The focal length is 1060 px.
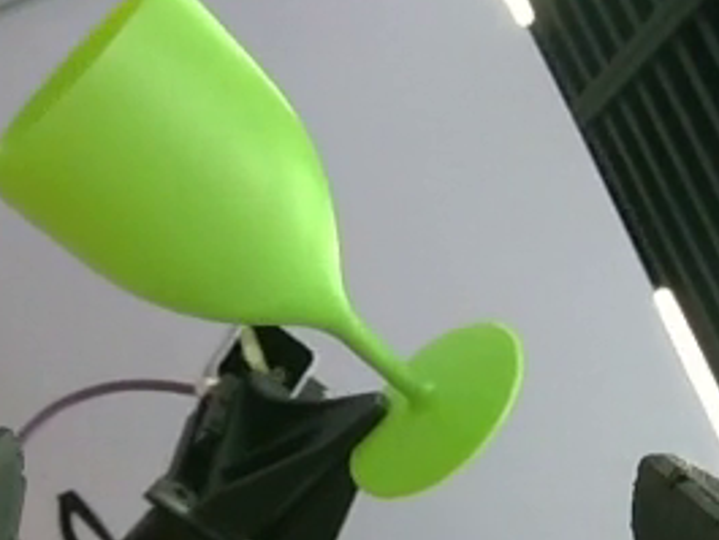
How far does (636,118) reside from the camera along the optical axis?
3.079 m

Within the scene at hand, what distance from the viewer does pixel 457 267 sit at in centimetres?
87.6

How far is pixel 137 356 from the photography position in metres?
0.852

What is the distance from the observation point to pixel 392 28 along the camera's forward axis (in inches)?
35.72

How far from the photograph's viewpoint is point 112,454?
2.743 feet

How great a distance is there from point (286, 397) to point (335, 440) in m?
0.073

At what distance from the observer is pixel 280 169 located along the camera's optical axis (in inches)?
12.39

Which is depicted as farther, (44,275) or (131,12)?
(44,275)

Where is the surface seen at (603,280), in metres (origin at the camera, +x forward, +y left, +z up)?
(0.883, -0.201, -0.010)

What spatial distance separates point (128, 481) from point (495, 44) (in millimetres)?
472

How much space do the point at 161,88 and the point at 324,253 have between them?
0.074m

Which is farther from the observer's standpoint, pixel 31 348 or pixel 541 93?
pixel 541 93

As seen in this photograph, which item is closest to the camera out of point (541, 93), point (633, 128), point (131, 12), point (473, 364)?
point (131, 12)

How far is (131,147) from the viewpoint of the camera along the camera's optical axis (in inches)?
11.37

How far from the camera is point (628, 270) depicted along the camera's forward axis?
2.910 ft

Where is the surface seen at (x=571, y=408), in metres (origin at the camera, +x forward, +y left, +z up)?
(0.863, -0.171, -0.113)

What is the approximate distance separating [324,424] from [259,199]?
0.392 ft

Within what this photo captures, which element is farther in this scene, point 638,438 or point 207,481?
point 638,438

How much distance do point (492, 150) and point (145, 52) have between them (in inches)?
24.95

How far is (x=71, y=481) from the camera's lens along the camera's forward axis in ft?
2.717

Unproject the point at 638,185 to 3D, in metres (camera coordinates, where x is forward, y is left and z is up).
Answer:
(3.221, -0.833, 0.247)

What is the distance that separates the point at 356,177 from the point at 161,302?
57.3 cm

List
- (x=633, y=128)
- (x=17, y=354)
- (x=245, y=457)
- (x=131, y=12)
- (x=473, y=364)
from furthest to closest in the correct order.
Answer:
(x=633, y=128) > (x=17, y=354) > (x=245, y=457) > (x=473, y=364) > (x=131, y=12)
